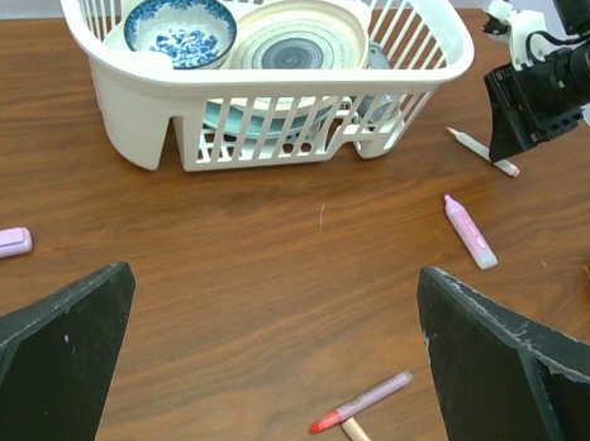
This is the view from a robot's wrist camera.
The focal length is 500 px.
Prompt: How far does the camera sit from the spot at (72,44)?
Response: 59.4 centimetres

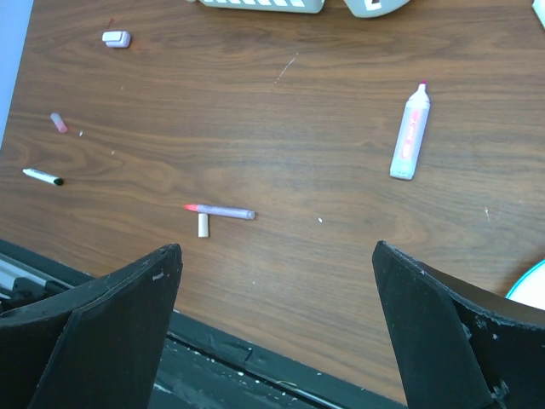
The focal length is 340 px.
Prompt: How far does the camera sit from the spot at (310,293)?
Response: 37.7 centimetres

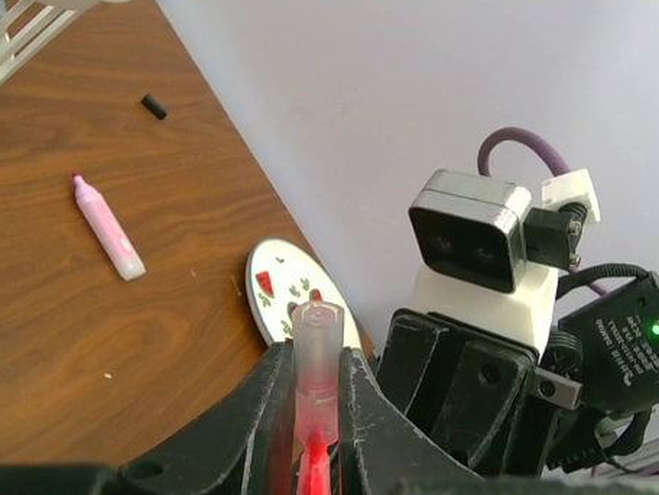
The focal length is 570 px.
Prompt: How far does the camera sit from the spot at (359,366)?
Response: 12.1 centimetres

